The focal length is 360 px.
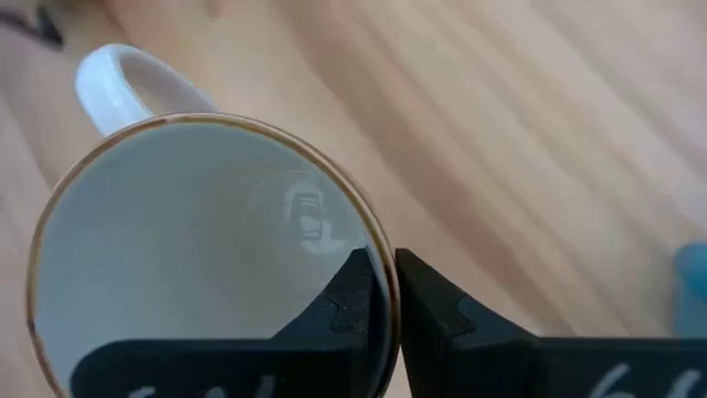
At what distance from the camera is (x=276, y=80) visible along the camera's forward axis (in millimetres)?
285

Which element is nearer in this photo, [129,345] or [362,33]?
[129,345]

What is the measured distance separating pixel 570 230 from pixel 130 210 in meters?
0.23

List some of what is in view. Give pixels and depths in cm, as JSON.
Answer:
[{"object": "white handle", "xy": [120, 80], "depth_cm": 10.5}]

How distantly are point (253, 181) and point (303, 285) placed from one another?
42 millimetres

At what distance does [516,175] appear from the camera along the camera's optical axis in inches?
9.25

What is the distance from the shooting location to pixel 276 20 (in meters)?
0.29

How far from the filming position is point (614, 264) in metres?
0.22

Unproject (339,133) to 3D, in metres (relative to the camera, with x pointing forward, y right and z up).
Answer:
(0.267, -0.008, 0.050)

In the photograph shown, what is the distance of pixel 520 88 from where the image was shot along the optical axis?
241 mm

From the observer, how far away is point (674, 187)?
0.700 feet

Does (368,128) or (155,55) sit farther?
(155,55)

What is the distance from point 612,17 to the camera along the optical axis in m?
0.23

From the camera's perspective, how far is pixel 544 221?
22.8cm

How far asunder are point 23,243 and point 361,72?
0.34 meters

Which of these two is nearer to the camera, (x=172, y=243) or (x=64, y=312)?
(x=64, y=312)

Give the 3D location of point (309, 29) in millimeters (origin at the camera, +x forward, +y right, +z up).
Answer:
(283, -32, 135)

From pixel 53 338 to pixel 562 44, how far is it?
29.7cm
